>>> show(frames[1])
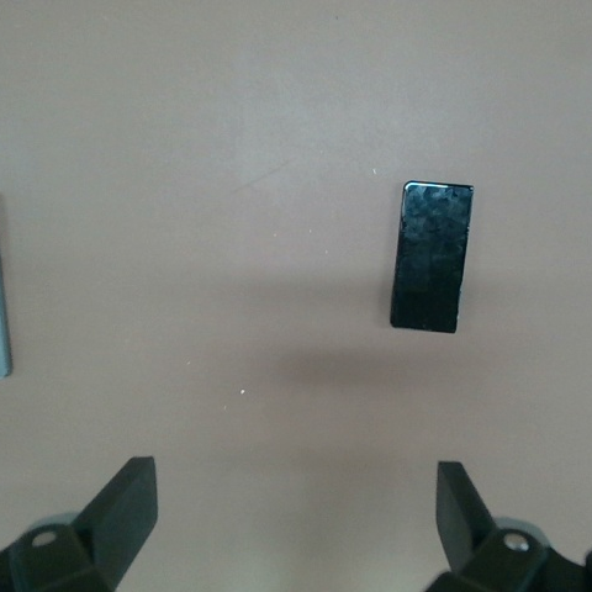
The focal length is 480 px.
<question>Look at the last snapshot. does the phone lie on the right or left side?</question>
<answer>Right.</answer>
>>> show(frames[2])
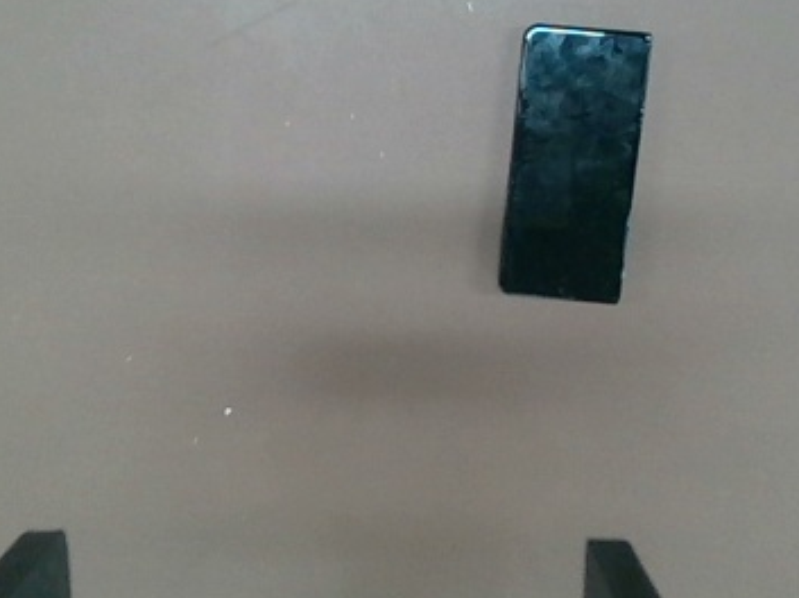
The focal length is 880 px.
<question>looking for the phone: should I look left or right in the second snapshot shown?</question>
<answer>Right.</answer>
